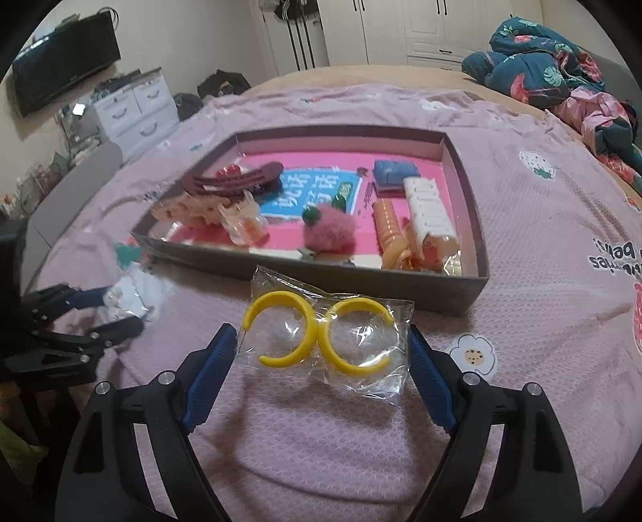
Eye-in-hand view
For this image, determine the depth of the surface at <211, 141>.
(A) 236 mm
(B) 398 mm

B

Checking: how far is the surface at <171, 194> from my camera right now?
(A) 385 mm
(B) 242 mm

B

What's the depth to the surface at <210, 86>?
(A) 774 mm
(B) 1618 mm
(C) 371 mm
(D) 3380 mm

B

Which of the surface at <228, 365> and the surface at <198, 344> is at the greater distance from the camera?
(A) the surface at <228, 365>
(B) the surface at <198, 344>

B

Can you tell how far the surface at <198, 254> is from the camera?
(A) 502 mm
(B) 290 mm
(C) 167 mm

C

